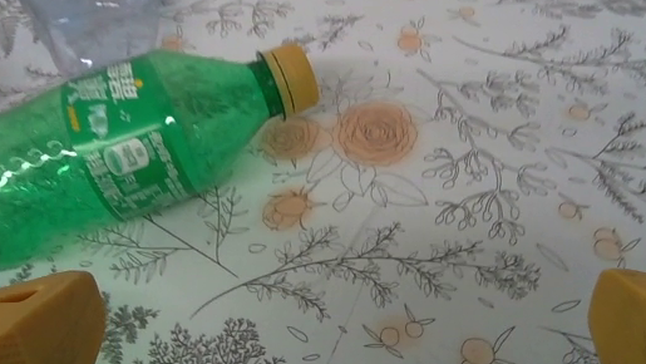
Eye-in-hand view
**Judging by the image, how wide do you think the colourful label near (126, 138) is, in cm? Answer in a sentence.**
The estimated width of the colourful label near (126, 138) is 3.4 cm.

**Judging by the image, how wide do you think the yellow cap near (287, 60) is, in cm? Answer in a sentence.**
The estimated width of the yellow cap near (287, 60) is 1.6 cm.

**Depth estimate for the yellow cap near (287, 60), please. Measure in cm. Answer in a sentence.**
The estimated depth of the yellow cap near (287, 60) from the camera is 20.9 cm.

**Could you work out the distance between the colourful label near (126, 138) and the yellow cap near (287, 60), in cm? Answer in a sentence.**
As the crow flies, the colourful label near (126, 138) to the yellow cap near (287, 60) is 7.1 cm.

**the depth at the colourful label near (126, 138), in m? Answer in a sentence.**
The colourful label near (126, 138) sits 0.175 m from the camera.

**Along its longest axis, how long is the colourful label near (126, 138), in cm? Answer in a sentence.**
The actual length of the colourful label near (126, 138) is close to 5.6 cm.

